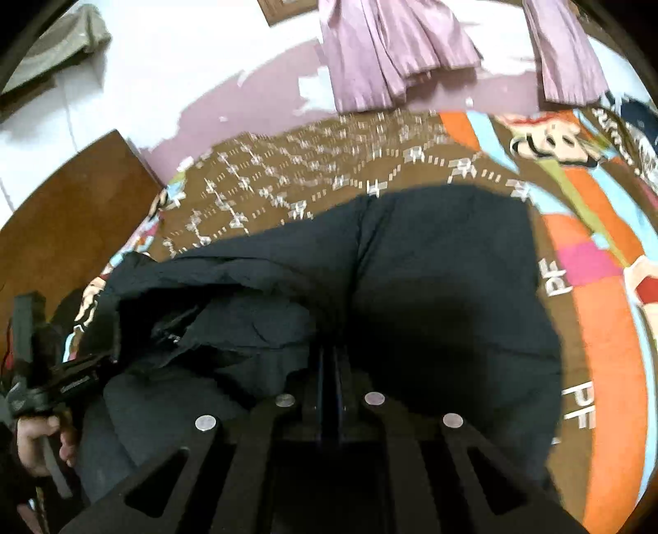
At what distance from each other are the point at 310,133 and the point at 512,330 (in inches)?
28.76

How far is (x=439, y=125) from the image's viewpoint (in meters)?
0.469

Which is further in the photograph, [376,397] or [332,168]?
[332,168]

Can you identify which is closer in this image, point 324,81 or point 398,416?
point 398,416

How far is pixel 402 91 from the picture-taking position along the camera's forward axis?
1.735ft

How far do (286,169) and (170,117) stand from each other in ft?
2.572

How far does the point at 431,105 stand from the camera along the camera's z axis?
62.9 cm

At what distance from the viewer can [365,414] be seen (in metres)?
0.074

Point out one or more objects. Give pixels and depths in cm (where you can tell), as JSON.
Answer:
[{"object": "wooden panel", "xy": [69, 214]}, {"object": "jacket", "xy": [444, 296]}, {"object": "bedspread", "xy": [411, 164], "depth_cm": 27.2}]

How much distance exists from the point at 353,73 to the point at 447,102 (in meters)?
0.328

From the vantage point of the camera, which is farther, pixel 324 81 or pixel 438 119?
pixel 324 81

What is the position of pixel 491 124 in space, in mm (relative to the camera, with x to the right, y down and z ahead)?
(419, -406, 434)

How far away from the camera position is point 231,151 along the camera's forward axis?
59.5 cm

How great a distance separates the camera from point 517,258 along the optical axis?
127 mm

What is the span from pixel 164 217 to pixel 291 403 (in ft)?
2.373

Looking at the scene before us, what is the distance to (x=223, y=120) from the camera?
791mm

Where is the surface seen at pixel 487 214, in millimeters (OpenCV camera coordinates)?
(115, -50, 147)

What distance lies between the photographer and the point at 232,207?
0.397 metres
